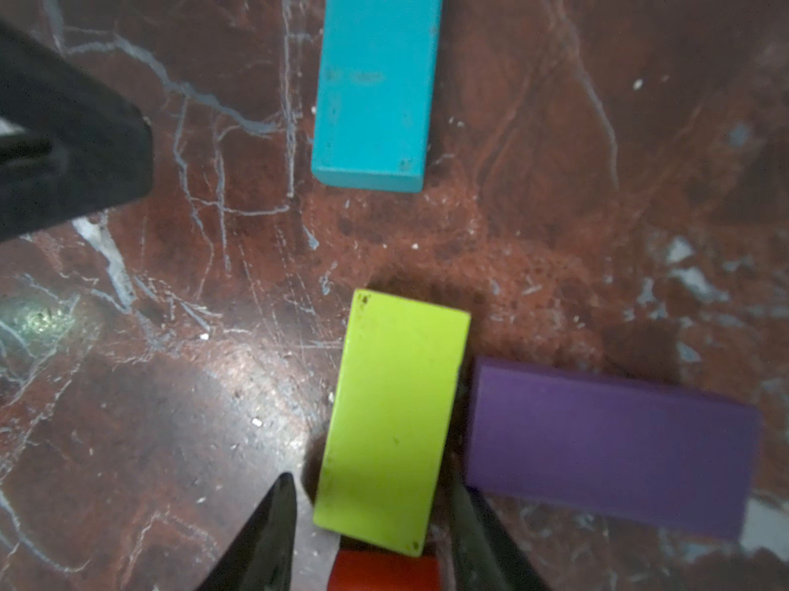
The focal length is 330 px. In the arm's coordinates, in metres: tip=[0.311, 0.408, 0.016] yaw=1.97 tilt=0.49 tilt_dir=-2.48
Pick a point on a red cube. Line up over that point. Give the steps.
Red cube: at (383, 570)
Spot straight below the gripper: (371, 486)
Error right in the image ≈ 0.004 m
Error up in the image ≈ -0.019 m
Image right, in the arm's axes = (cos(yaw), sin(yaw)) = (cos(1.97), sin(1.97)) = (-0.389, 0.921)
Image up, in the arm's axes = (-sin(yaw), cos(yaw)) = (-0.921, -0.389)
Move = error right × image right + error up × image up = 0.004 × (-0.389, 0.921) + (-0.019) × (-0.921, -0.389) = (0.016, 0.011) m
Goal = tip + move = (0.311, 0.408) + (0.016, 0.011) = (0.327, 0.419) m
Distance to move = √(0.016² + 0.011²) = 0.019 m
Lined up to begin with (within 0.02 m)? 0.019 < 0.02, so yes
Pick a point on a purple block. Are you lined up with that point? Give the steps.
Purple block: at (608, 445)
Spot straight below the gripper: (371, 486)
Error right in the image ≈ 0.058 m
Error up in the image ≈ 0.019 m
Image right, in the arm's axes = (cos(yaw), sin(yaw)) = (cos(1.97), sin(1.97)) = (-0.389, 0.921)
Image up, in the arm's axes = (-sin(yaw), cos(yaw)) = (-0.921, -0.389)
Move = error right × image right + error up × image up = 0.058 × (-0.389, 0.921) + 0.019 × (-0.921, -0.389) = (-0.040, 0.046) m
Goal = tip + move = (0.311, 0.408) + (-0.040, 0.046) = (0.271, 0.454) m
Distance to move = √((-0.040)² + 0.046²) = 0.061 m
Lined up (within 0.02 m)? 0.061 ≥ 0.02, so no
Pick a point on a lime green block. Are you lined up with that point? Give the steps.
Lime green block: at (393, 409)
Spot straight below the gripper: (371, 486)
Error right in the image ≈ 0.007 m
Error up in the image ≈ 0.024 m
Image right, in the arm's axes = (cos(yaw), sin(yaw)) = (cos(1.97), sin(1.97)) = (-0.389, 0.921)
Image up, in the arm's axes = (-sin(yaw), cos(yaw)) = (-0.921, -0.389)
Move = error right × image right + error up × image up = 0.007 × (-0.389, 0.921) + 0.024 × (-0.921, -0.389) = (-0.025, -0.003) m
Goal = tip + move = (0.311, 0.408) + (-0.025, -0.003) = (0.286, 0.405) m
Distance to move = √((-0.025)² + (-0.003)²) = 0.025 m
Lined up (within 0.02 m)? 0.025 ≥ 0.02, so no
